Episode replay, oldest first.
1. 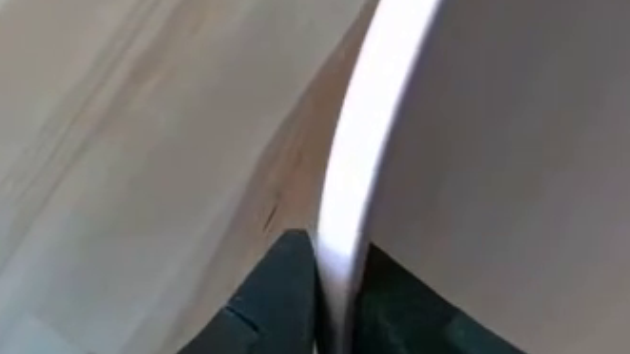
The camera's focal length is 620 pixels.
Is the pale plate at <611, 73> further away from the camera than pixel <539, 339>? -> No
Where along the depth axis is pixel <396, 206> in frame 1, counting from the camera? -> 110 millimetres
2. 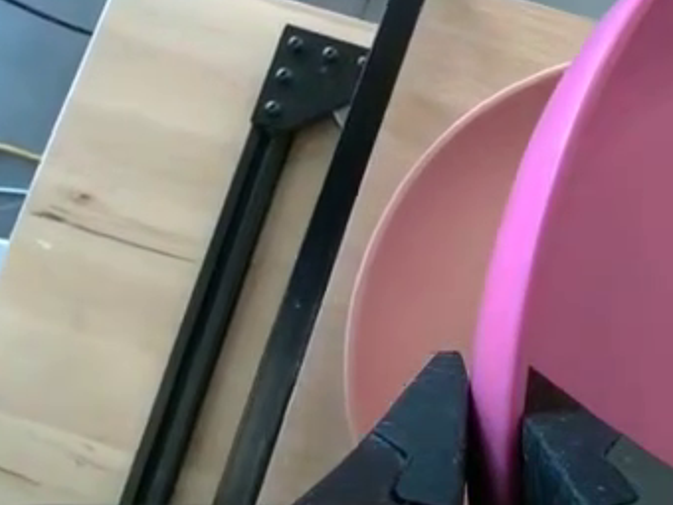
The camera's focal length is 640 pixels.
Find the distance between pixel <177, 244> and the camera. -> 375 millimetres
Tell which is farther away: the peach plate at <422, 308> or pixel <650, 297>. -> The peach plate at <422, 308>
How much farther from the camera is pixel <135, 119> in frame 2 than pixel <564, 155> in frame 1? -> 257 millimetres
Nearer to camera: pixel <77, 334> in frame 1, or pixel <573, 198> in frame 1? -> Pixel <573, 198> in frame 1
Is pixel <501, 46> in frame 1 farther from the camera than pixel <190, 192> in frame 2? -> No
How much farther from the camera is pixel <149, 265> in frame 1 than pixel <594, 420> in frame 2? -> 205 millimetres
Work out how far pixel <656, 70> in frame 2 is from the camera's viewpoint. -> 128 millimetres
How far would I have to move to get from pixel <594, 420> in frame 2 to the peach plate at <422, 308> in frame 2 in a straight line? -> 136 millimetres
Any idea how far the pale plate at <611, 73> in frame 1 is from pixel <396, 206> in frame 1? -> 59 millimetres
